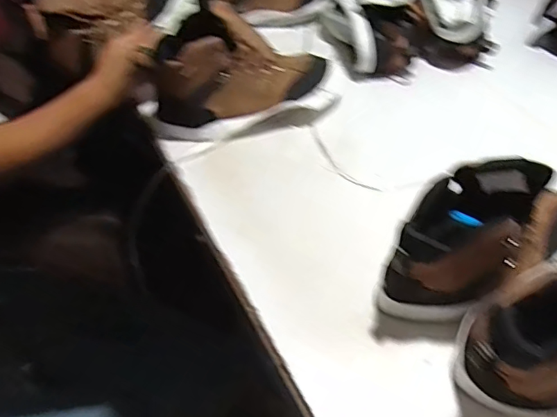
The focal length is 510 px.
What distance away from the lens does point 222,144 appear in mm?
753

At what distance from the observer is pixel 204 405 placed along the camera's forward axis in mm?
1111

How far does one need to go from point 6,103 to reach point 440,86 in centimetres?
72.1

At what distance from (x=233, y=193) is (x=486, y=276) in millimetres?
332

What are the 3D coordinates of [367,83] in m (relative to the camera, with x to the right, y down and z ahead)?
(0.156, -0.218, 0.889)

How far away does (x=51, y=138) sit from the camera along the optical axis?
2.562 ft

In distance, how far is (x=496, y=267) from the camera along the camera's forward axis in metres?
0.490

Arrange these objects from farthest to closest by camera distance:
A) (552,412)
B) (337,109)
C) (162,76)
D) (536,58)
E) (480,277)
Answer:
(536,58) → (337,109) → (162,76) → (480,277) → (552,412)

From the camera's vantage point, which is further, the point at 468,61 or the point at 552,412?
the point at 468,61

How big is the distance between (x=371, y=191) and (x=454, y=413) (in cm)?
32.1

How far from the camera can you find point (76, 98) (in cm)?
77.2

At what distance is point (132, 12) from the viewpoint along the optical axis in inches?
32.63

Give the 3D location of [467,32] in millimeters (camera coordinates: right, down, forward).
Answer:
(336, -313, 890)

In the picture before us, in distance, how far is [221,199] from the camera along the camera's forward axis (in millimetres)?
662

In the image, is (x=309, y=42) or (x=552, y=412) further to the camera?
(x=309, y=42)

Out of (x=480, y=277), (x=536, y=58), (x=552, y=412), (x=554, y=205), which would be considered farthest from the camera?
(x=536, y=58)

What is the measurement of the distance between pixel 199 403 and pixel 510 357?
864 millimetres

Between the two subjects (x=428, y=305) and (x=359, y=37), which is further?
(x=359, y=37)

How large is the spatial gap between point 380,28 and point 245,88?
0.987ft

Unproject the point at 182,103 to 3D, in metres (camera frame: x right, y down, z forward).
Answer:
(-0.134, -0.148, 0.741)

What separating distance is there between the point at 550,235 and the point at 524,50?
0.561m

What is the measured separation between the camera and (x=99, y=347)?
1236 millimetres

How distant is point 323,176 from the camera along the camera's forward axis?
70.6cm
